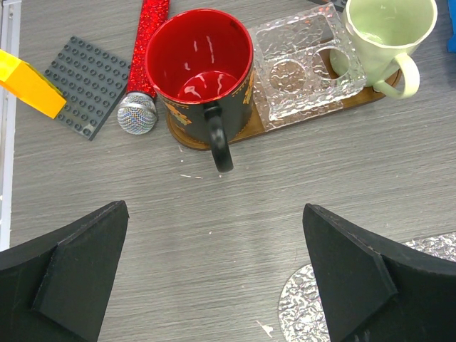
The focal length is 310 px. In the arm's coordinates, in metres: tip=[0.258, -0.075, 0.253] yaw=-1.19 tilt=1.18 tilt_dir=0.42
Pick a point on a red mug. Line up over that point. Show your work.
Red mug: pixel (199, 53)
Spot straight below the gripper: (234, 246)
Error right in the image: about -0.034 m
Error up in the image: about 0.212 m
Image right, in the arm's axes = (cos(yaw), sin(yaw)) = (cos(-1.19), sin(-1.19)) = (0.372, -0.928)
Image up, in the arm's axes = (-sin(yaw), cos(yaw)) = (0.928, 0.372)
Move = error right * image right + error up * image up = -0.034 * (0.372, -0.928) + 0.212 * (0.928, 0.372) = (0.184, 0.110) m
New position = tip + move = (0.258, -0.075) + (0.184, 0.110) = (0.442, 0.035) m
Distance to move = sqrt(0.184^2 + 0.110^2) = 0.214 m
Lined up already (within 0.02 m)? 0.214 >= 0.02, so no
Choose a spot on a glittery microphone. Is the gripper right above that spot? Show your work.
Glittery microphone: pixel (136, 115)
Spot straight below the gripper: (234, 246)
Error right in the image: about -0.119 m
Error up in the image: about 0.157 m
Image right, in the arm's axes = (cos(yaw), sin(yaw)) = (cos(-1.19), sin(-1.19)) = (0.372, -0.928)
Image up, in the arm's axes = (-sin(yaw), cos(yaw)) = (0.928, 0.372)
Move = error right * image right + error up * image up = -0.119 * (0.372, -0.928) + 0.157 * (0.928, 0.372) = (0.101, 0.169) m
New position = tip + move = (0.258, -0.075) + (0.101, 0.169) = (0.359, 0.094) m
Distance to move = sqrt(0.101^2 + 0.169^2) = 0.197 m
Lined up (within 0.02 m)? 0.197 >= 0.02, so no
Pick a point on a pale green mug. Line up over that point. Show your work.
Pale green mug: pixel (388, 25)
Spot straight below the gripper: (234, 246)
Error right in the image: about 0.192 m
Error up in the image: about 0.251 m
Image right, in the arm's axes = (cos(yaw), sin(yaw)) = (cos(-1.19), sin(-1.19)) = (0.372, -0.928)
Image up, in the arm's axes = (-sin(yaw), cos(yaw)) = (0.928, 0.372)
Move = error right * image right + error up * image up = 0.192 * (0.372, -0.928) + 0.251 * (0.928, 0.372) = (0.304, -0.085) m
New position = tip + move = (0.258, -0.075) + (0.304, -0.085) = (0.562, -0.160) m
Distance to move = sqrt(0.304^2 + (-0.085)^2) = 0.316 m
Lined up already (within 0.02 m)? 0.316 >= 0.02, so no
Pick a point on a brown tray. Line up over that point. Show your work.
Brown tray: pixel (254, 125)
Spot straight below the gripper: (234, 246)
Error right in the image: about 0.028 m
Error up in the image: about 0.144 m
Image right, in the arm's axes = (cos(yaw), sin(yaw)) = (cos(-1.19), sin(-1.19)) = (0.372, -0.928)
Image up, in the arm's axes = (-sin(yaw), cos(yaw)) = (0.928, 0.372)
Move = error right * image right + error up * image up = 0.028 * (0.372, -0.928) + 0.144 * (0.928, 0.372) = (0.144, 0.028) m
New position = tip + move = (0.258, -0.075) + (0.144, 0.028) = (0.402, -0.047) m
Distance to move = sqrt(0.144^2 + 0.028^2) = 0.147 m
Lined up already (within 0.02 m)? 0.147 >= 0.02, so no
